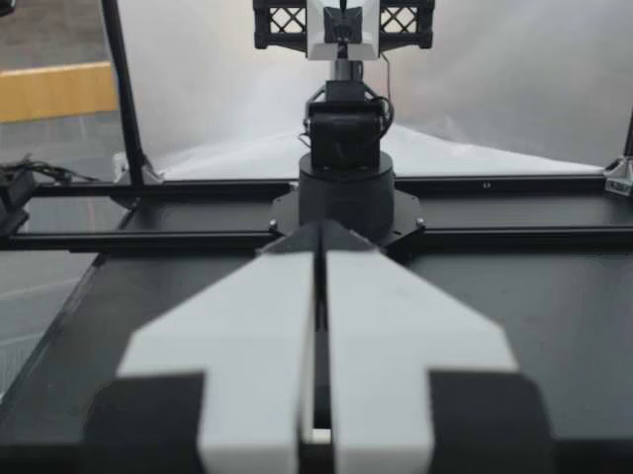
Tell me the distance between the camera and pixel 487,220.
Answer: 0.868 metres
Does pixel 412,166 lie beyond 0.49 metres of the camera?
Answer: yep
Guess how far pixel 256,61 is from the lens.
Answer: 1.134 metres
How far away does pixel 164,297 sit from the point where this was shot?
Answer: 0.710 metres
Determine whether pixel 93,324 is located at a distance greater than 0.51 metres from the camera.
Answer: yep
